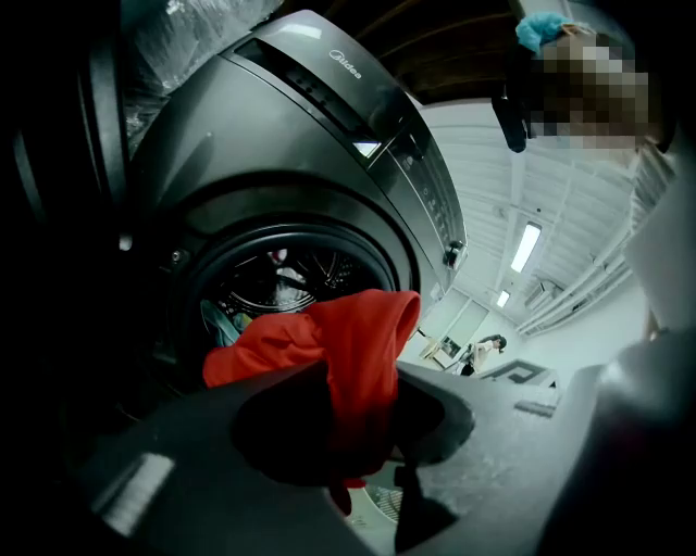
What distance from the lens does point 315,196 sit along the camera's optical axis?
0.151m

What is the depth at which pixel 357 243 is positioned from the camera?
206mm

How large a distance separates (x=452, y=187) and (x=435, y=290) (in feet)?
0.685

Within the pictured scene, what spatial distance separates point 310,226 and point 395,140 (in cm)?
14.1

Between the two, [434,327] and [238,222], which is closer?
[238,222]

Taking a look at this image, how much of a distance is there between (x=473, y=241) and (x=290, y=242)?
12.205ft

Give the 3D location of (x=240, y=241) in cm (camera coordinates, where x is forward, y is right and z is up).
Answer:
(14.2, -10.7, 3.8)

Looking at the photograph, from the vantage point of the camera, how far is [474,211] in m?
2.124

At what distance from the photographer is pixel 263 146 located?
0.346 ft

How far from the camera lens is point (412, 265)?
26.3 centimetres

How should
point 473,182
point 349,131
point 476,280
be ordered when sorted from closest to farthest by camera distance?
point 349,131 → point 473,182 → point 476,280

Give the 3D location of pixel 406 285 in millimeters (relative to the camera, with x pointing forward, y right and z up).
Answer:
(289, 104, -10)

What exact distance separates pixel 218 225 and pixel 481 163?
2.475m

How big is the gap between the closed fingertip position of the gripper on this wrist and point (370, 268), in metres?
0.146

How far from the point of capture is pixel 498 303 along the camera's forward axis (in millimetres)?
3580

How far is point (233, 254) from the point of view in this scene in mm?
144

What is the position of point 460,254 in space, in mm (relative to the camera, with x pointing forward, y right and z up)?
(301, 232, 52)

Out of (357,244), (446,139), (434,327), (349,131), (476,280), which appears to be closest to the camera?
(349,131)

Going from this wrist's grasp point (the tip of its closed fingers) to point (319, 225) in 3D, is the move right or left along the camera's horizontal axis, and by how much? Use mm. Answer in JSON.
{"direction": "left", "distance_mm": 41}

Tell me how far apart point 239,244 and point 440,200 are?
0.917 ft

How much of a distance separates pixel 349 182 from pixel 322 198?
0.033 m

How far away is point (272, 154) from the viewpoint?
0.112m

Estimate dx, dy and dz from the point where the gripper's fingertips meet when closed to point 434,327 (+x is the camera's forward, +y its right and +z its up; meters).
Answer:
(4.710, 2.740, -1.490)

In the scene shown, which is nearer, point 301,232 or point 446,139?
point 301,232

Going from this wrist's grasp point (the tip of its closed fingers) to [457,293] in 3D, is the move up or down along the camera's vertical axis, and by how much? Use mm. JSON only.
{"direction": "down", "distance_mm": 410}

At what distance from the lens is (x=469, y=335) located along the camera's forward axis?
13.418 ft

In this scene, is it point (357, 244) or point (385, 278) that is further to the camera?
point (385, 278)
